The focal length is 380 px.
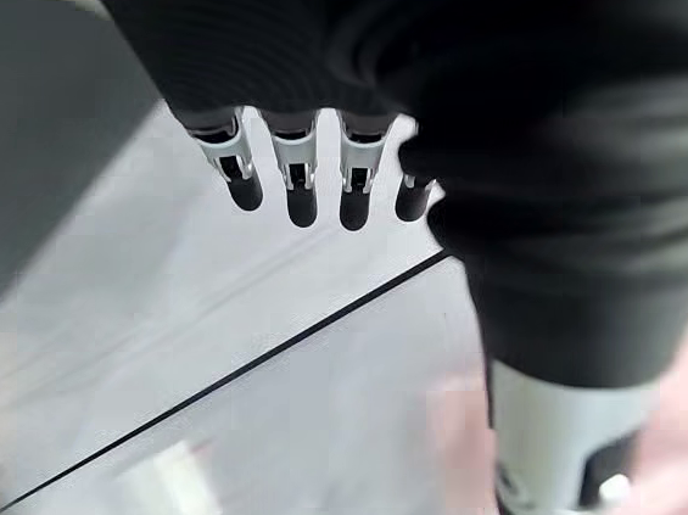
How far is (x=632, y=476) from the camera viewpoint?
5.93 inches

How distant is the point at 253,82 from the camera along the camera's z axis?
7.1 cm

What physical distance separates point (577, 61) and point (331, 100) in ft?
0.137

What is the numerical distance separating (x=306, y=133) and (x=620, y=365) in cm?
10.5

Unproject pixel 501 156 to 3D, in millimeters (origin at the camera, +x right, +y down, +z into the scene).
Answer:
(22, -14, 54)

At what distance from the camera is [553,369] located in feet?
0.221

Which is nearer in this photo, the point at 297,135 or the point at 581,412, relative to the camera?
the point at 581,412

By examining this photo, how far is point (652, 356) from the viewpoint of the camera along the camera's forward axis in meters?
0.062

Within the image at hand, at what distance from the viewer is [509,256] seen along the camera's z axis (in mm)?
61

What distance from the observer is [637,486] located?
150 millimetres

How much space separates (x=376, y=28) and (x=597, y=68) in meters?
0.027

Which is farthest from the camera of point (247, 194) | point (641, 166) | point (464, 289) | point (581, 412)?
point (464, 289)

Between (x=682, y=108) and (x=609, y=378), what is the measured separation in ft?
0.138

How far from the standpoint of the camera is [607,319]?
0.059 meters

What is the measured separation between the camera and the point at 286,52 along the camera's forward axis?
0.062m

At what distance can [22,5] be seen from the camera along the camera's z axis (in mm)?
141

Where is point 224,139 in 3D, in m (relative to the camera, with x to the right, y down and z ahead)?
(-0.035, -0.035, 0.114)

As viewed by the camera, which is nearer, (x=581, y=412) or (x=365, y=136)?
(x=581, y=412)

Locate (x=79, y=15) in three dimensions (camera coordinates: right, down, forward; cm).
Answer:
(-10.8, -9.8, 15.7)

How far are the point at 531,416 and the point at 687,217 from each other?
1.75 inches

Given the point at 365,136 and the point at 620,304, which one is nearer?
the point at 620,304

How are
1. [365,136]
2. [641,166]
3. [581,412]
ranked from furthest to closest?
[365,136]
[581,412]
[641,166]

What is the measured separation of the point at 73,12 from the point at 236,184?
0.331ft
